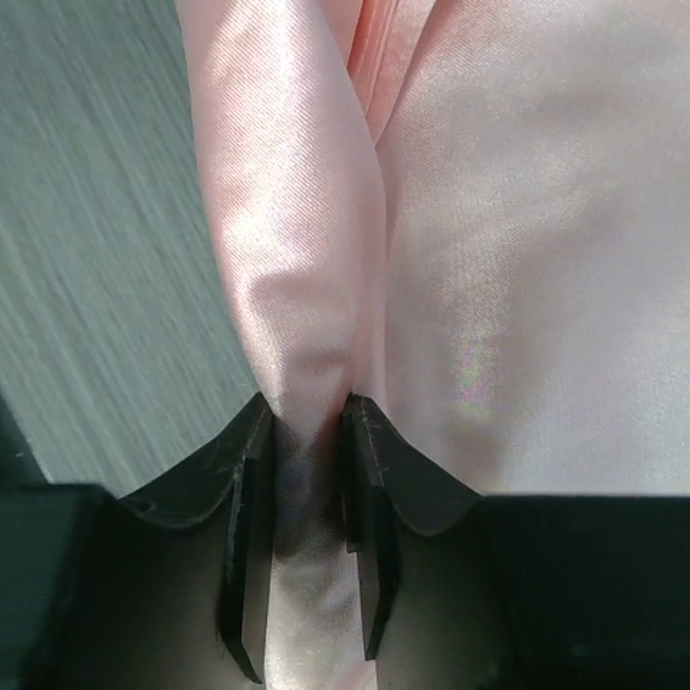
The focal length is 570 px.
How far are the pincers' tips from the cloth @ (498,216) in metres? About 0.067 m from the cloth @ (498,216).
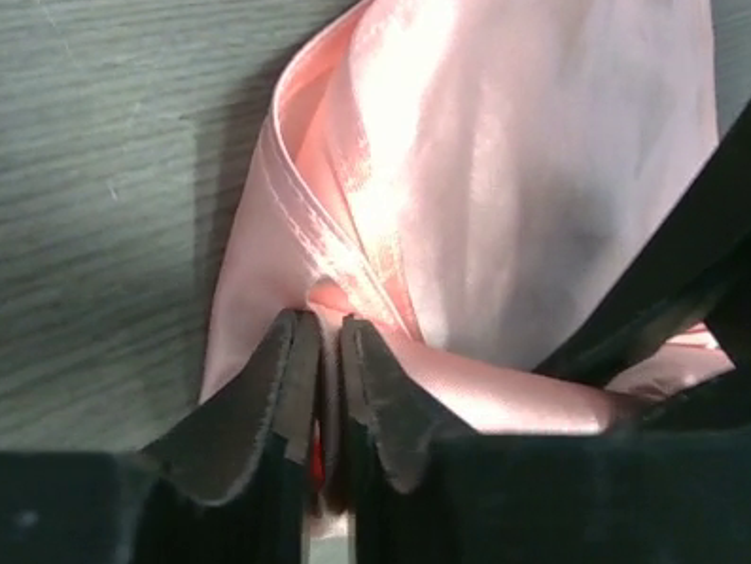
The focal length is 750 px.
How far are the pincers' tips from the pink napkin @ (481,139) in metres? About 0.069 m from the pink napkin @ (481,139).
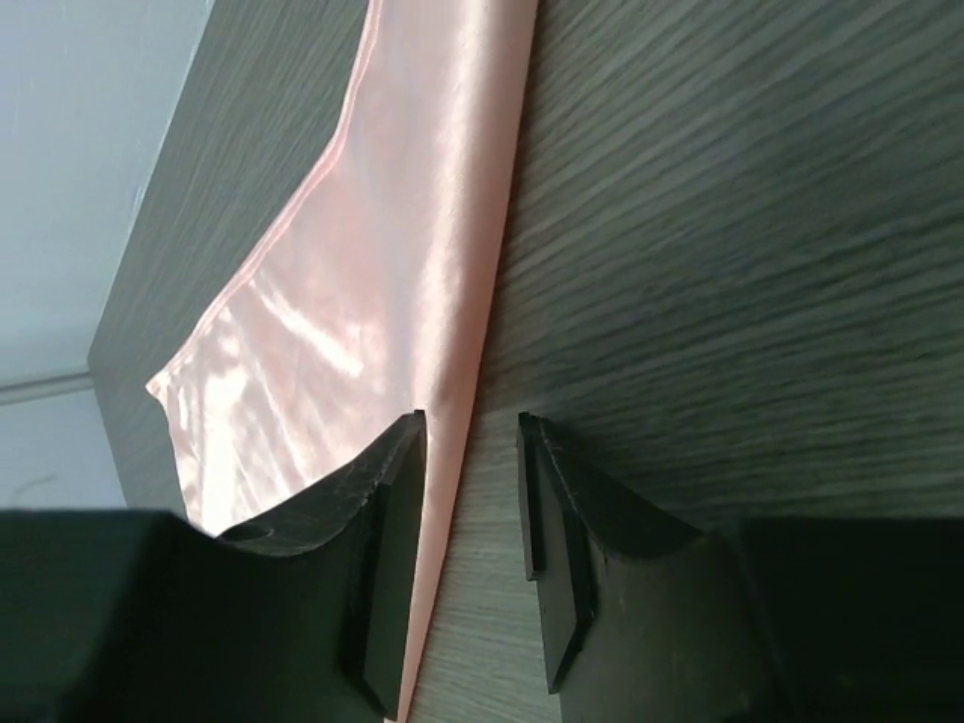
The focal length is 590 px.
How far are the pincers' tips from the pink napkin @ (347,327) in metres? About 0.085 m from the pink napkin @ (347,327).
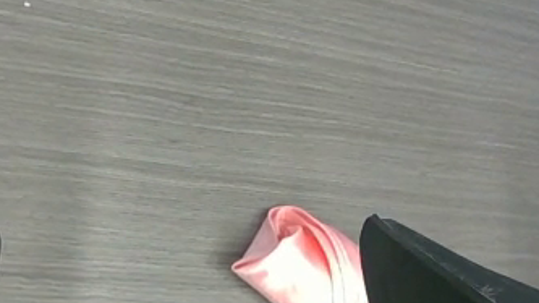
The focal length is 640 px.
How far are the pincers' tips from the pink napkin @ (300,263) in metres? About 0.232 m from the pink napkin @ (300,263).
